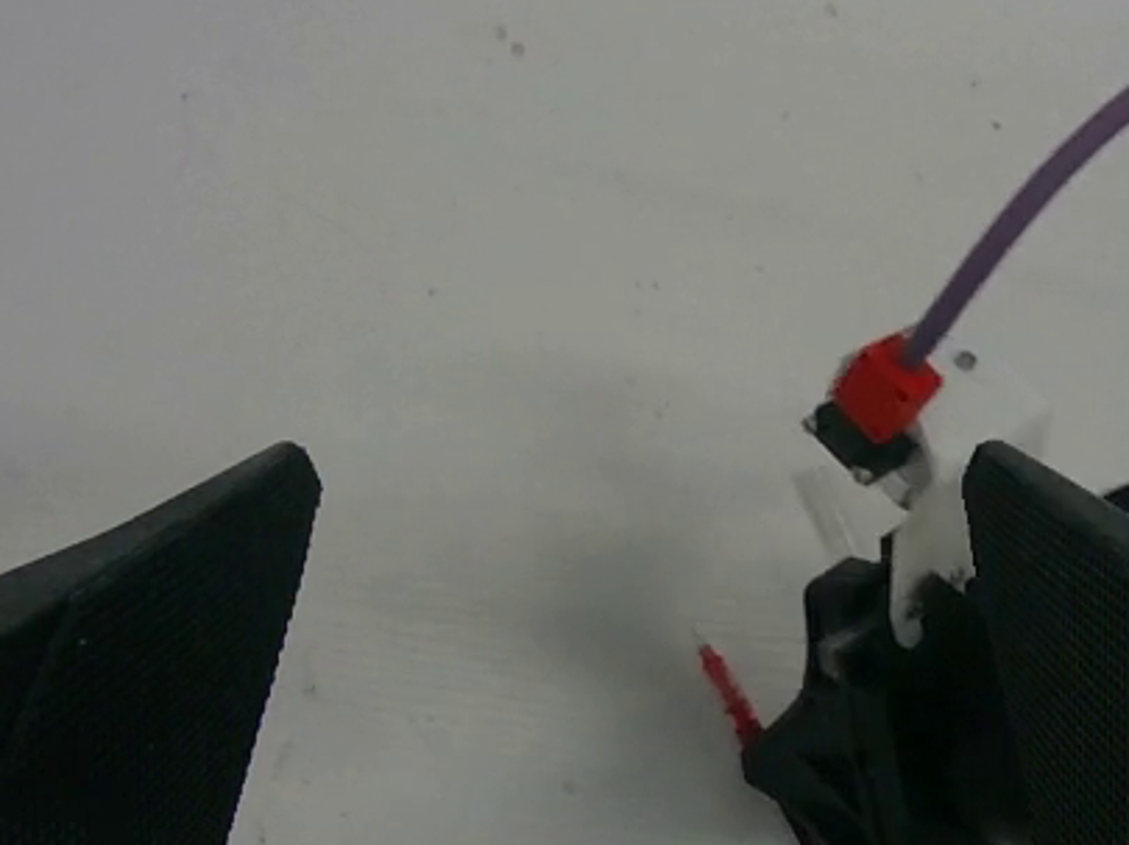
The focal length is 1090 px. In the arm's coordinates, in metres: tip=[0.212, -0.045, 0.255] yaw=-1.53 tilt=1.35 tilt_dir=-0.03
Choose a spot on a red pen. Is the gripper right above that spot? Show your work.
Red pen: pixel (740, 701)
Spot straight below the gripper: (402, 756)
Error right in the image ≈ 0.118 m
Error up in the image ≈ 0.024 m
Image right, in the arm's axes = (cos(yaw), sin(yaw)) = (cos(-1.53), sin(-1.53)) = (0.041, -0.999)
Image up, in the arm's axes = (-sin(yaw), cos(yaw)) = (0.999, 0.041)
Move = error right * image right + error up * image up = 0.118 * (0.041, -0.999) + 0.024 * (0.999, 0.041) = (0.029, -0.117) m
Goal = tip + move = (0.212, -0.045) + (0.029, -0.117) = (0.241, -0.162) m
Length of the move = sqrt(0.029^2 + (-0.117)^2) = 0.121 m
Lined up (within 0.02 m)? 0.121 >= 0.02, so no
